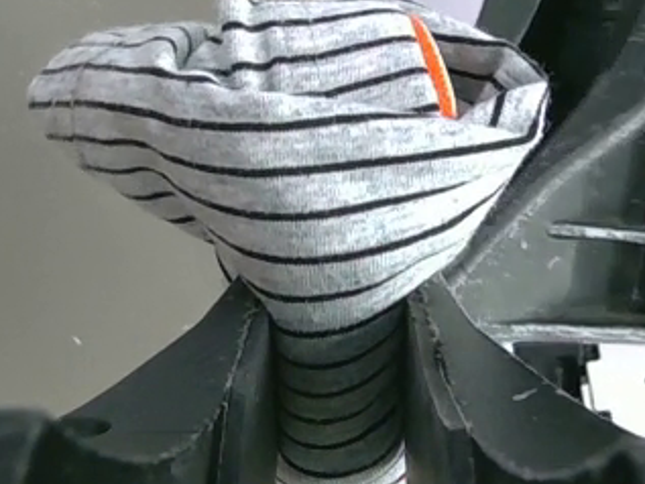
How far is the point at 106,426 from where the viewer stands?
0.247 feet

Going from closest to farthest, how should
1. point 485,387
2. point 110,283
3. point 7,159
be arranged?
point 485,387 → point 7,159 → point 110,283

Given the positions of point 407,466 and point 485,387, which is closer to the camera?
point 485,387

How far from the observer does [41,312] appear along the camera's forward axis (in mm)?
375

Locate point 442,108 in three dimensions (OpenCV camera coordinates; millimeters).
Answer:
(17, -19, 113)

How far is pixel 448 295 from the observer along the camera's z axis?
0.12 m

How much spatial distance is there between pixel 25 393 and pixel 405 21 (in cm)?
29.9

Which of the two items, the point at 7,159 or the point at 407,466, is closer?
the point at 407,466

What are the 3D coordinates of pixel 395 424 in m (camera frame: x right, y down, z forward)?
(0.012, 0.030, 0.136)

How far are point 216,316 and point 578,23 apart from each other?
0.15 meters

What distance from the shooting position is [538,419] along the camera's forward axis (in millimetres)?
76

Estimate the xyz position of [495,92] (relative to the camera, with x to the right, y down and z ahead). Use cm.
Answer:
(2.7, -2.4, 12.3)

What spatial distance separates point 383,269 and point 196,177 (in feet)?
0.10

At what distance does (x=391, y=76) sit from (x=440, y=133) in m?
0.01

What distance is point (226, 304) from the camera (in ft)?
0.39

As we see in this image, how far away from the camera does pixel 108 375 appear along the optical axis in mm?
398

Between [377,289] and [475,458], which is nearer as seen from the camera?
[475,458]

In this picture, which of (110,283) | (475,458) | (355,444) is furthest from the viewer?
(110,283)

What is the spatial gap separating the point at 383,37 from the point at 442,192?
0.95 inches

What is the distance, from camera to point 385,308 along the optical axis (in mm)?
122

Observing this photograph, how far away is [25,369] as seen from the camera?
36.1cm

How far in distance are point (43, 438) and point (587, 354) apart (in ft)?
1.69

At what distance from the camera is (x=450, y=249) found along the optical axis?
0.392 ft
